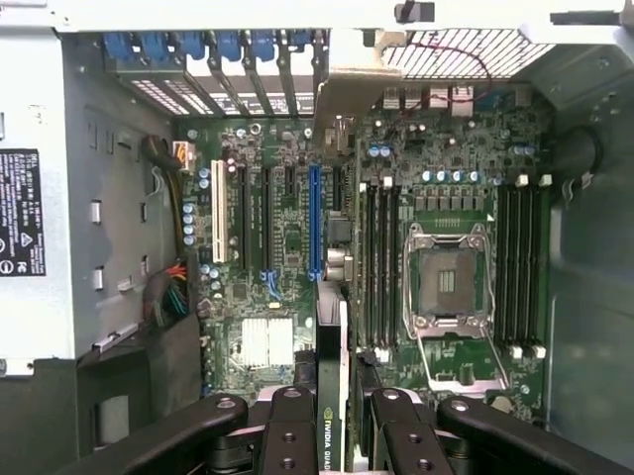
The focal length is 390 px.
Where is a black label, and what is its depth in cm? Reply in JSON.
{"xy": [19, 227], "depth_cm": 19.5}
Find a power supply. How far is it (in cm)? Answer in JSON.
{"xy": [40, 120], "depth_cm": 19.2}
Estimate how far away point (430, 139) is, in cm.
33.6
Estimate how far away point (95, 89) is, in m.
0.219
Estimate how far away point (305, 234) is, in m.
0.341
